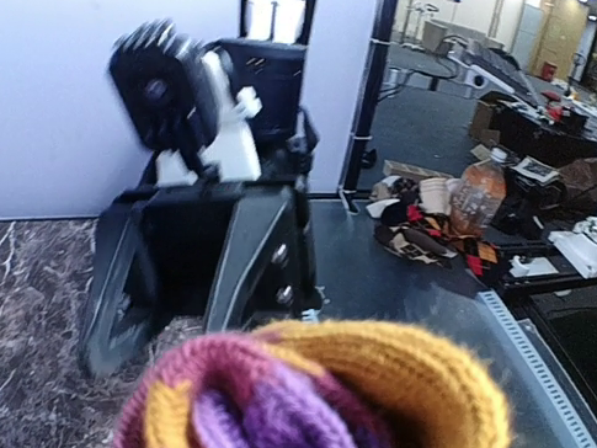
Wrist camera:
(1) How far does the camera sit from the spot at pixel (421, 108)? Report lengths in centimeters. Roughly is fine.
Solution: I'd say 402 cm.
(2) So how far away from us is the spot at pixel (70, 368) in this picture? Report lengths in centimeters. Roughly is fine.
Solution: Around 48 cm.
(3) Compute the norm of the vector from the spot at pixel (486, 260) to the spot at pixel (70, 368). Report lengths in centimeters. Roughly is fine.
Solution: Around 73 cm.
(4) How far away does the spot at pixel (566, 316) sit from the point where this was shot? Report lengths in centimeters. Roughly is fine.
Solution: Looks like 73 cm.
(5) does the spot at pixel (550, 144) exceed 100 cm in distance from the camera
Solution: Yep
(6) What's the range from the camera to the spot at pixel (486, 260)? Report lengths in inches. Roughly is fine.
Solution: Depth: 30 in.
